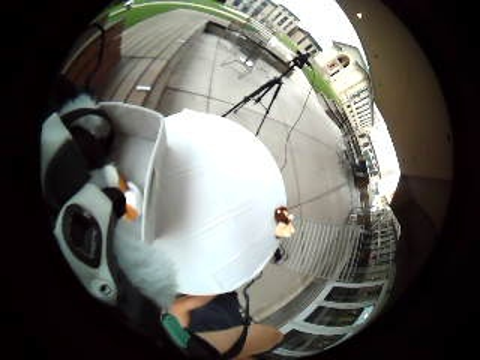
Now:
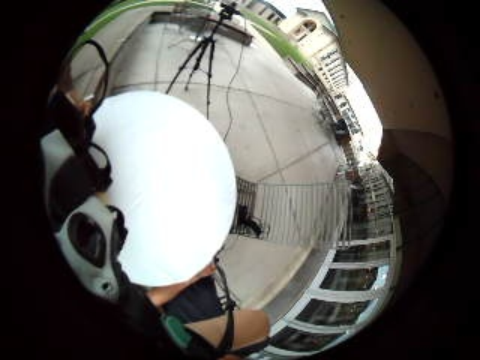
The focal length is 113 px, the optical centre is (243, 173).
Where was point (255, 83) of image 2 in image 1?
[291, 117]
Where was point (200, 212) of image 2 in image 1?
[260, 234]
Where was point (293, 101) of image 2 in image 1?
[321, 138]
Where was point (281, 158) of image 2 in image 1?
[303, 193]
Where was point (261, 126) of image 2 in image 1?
[291, 160]
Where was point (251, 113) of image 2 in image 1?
[285, 146]
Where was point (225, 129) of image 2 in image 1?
hidden
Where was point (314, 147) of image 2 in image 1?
[333, 187]
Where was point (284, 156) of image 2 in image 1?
[306, 192]
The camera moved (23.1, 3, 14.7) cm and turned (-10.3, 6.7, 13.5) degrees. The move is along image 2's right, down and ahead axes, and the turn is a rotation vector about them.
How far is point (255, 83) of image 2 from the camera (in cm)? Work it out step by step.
Same point in image 1: (291, 117)
Lens distortion: too large to triangulate
Estimated depth ~ 211.8 cm
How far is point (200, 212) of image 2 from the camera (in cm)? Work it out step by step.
Same point in image 1: (260, 234)
Lens distortion: too large to triangulate
Estimated depth ~ 38.2 cm
